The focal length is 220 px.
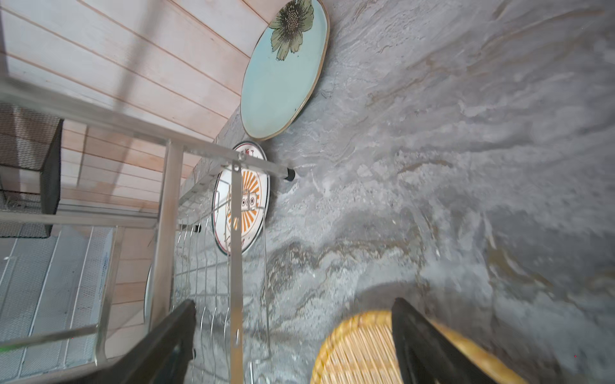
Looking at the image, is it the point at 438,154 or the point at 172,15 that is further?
the point at 172,15

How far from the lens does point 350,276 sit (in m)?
0.207

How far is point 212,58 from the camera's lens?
39.3 centimetres

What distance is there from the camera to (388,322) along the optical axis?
0.515 feet

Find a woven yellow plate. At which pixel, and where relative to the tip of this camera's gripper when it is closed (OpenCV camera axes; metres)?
(359, 352), offset (0.055, 0.072, 0.077)

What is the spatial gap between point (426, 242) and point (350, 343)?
3.87 inches

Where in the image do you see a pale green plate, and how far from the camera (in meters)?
(279, 76), 0.348 meters

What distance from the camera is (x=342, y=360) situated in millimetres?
180

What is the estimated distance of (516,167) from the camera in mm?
137

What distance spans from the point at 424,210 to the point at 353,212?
64 millimetres

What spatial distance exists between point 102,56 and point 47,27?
64 mm

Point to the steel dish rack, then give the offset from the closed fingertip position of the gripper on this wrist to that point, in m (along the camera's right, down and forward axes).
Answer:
(167, 199), offset (-0.101, -0.042, 0.081)

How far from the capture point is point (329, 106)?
26.4 cm

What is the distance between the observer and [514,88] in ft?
0.472

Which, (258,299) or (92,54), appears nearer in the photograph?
(258,299)

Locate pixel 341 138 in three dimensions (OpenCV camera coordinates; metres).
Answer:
(0.055, -0.052, 0.242)

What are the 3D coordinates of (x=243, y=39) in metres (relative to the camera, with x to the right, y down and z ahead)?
(-0.084, -0.243, 0.375)

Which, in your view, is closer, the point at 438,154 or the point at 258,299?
the point at 438,154

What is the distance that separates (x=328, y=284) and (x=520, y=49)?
0.751 ft

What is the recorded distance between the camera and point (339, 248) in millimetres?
221
